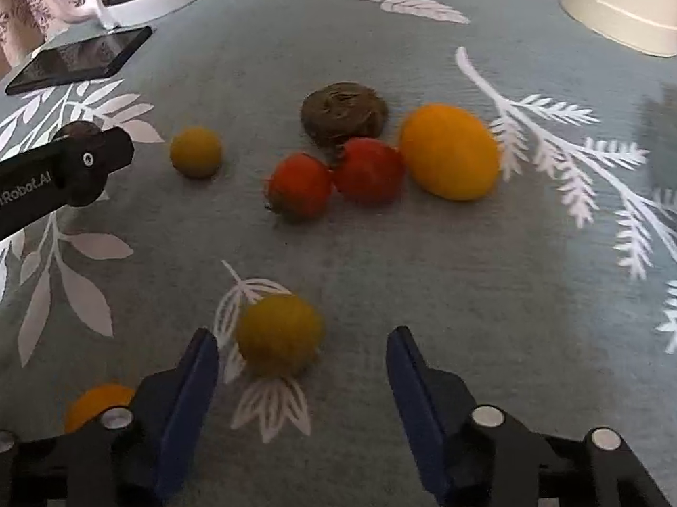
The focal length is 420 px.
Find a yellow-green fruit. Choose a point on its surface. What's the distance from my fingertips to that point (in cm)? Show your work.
Where the fingertips would meet: at (305, 344), depth ≈ 12.9 cm
Yellow-green fruit: at (281, 332), depth ≈ 12.5 cm
Ahead = object depth - fingertip depth = 12.5 - 12.9 = -0.4 cm
Right of the fingertips ≈ -0.7 cm
Down from the fingertips ≈ -0.5 cm
Straight-line distance = √(ahead² + right² + down²) = √((-0.4)² + (-0.7)² + (-0.5)²) = 0.9 cm
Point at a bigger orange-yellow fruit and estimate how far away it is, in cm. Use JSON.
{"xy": [450, 155], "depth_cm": 15.4}
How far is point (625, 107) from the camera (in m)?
0.186
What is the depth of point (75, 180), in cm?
11.3
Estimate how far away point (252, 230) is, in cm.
17.9
